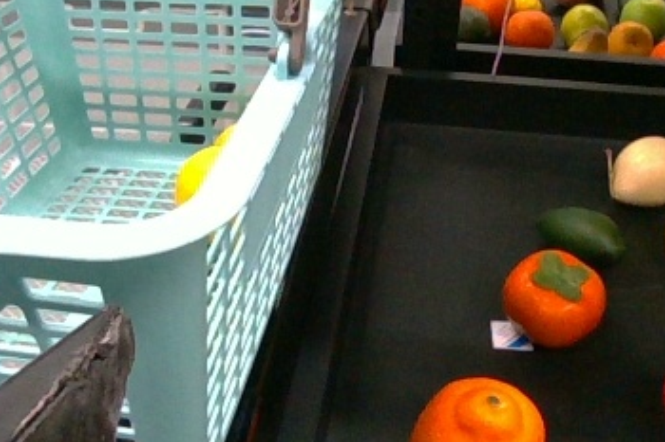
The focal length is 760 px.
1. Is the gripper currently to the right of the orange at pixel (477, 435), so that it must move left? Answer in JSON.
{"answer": false}
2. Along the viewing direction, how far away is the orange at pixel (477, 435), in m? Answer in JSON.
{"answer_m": 0.484}
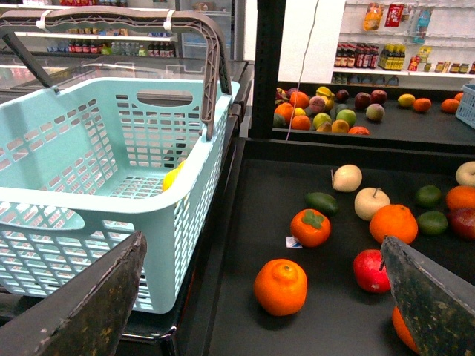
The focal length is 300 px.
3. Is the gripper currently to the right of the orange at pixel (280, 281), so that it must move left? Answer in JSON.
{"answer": false}
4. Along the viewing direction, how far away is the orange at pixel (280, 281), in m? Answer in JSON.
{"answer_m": 0.483}
